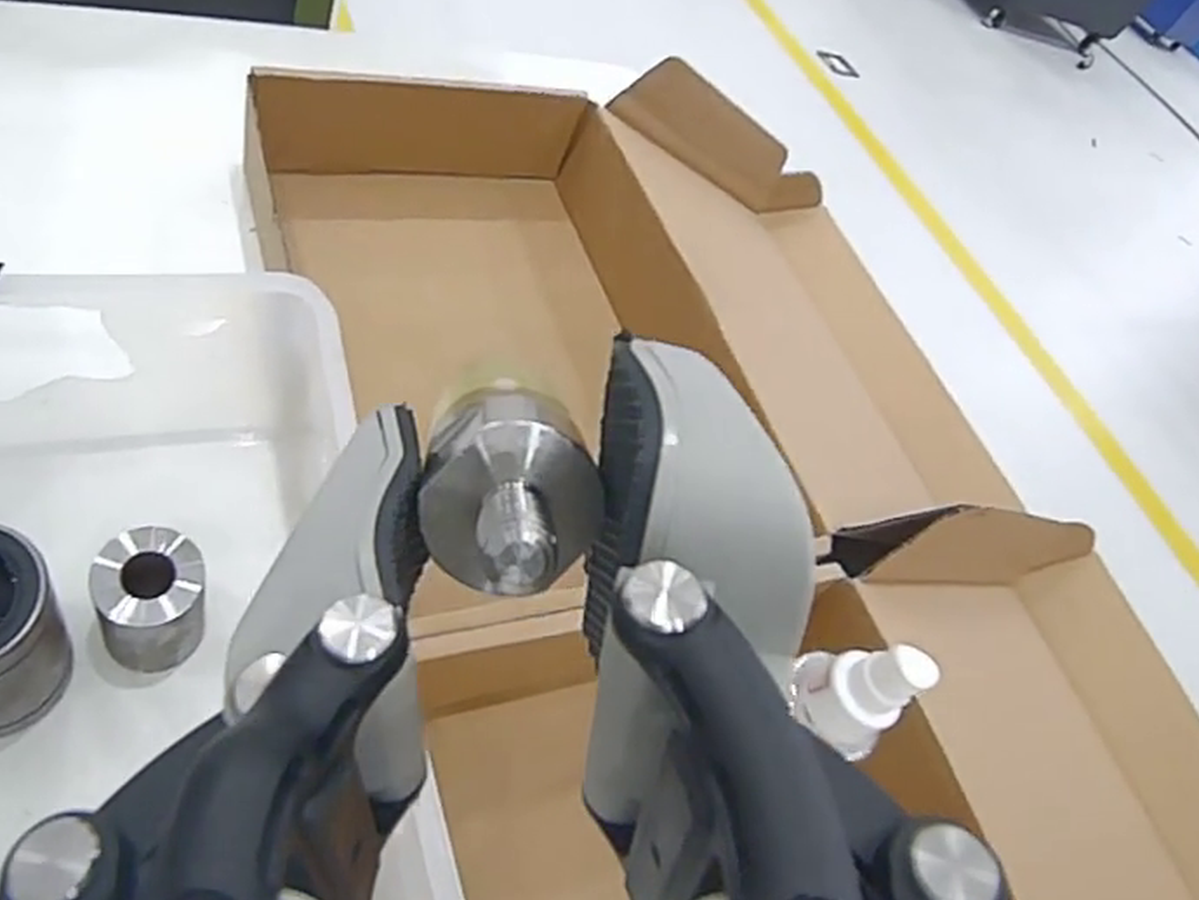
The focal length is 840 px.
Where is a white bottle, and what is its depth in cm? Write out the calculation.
Position in the image: (843, 695)
Edges: (826, 652), (898, 720)
Apparent size = sqrt((898 - 826)**2 + (720 - 652)**2) = 99 px
Physical size ~ 3.1 cm
Distance = focal length * physical size / apparent size = 840 * 3.1 / 99 = 26.3 cm
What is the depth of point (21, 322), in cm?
29.8
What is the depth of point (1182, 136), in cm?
350.2
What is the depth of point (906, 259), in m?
1.912
